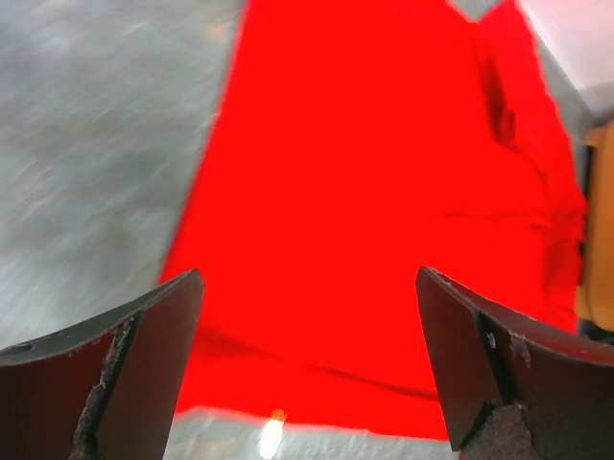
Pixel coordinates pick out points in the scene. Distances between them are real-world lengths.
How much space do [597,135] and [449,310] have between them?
26.83 inches

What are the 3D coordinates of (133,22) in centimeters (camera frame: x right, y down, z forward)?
(-9.9, -11.6, 20.6)

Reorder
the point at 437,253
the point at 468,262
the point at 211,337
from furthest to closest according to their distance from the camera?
the point at 468,262 > the point at 437,253 > the point at 211,337

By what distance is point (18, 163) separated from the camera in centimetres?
17.8

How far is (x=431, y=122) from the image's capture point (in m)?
0.36

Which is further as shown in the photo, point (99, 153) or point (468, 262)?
point (468, 262)

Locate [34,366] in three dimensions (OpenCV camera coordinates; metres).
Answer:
(-0.045, 0.022, 0.061)

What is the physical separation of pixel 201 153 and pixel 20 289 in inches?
4.61

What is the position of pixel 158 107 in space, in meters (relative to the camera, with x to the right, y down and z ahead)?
(-0.088, -0.071, 0.215)

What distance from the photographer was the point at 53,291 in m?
0.19

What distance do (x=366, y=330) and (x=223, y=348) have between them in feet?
0.41

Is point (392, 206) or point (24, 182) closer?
point (24, 182)

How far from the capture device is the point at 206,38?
0.23 metres

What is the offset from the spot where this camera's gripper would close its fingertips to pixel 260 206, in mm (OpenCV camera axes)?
(-33, -35, 105)

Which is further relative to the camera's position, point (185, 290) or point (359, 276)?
point (359, 276)

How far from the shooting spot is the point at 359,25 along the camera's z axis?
0.996ft

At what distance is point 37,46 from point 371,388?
0.32 m

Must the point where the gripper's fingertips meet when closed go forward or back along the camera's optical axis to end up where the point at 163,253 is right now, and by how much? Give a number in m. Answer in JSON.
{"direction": "forward", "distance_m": 0.069}

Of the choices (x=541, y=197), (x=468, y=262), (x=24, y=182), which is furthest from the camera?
(x=541, y=197)

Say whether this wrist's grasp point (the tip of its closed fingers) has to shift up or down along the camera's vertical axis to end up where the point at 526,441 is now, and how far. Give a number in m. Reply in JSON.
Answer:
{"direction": "down", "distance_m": 0.023}

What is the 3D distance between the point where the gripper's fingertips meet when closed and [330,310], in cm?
14.5

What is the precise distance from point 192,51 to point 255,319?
0.17 m

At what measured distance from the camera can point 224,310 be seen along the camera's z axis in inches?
9.37

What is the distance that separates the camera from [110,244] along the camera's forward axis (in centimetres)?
20.2

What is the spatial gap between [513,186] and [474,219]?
0.10m

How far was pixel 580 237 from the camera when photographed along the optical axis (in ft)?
1.83

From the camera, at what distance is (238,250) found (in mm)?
244
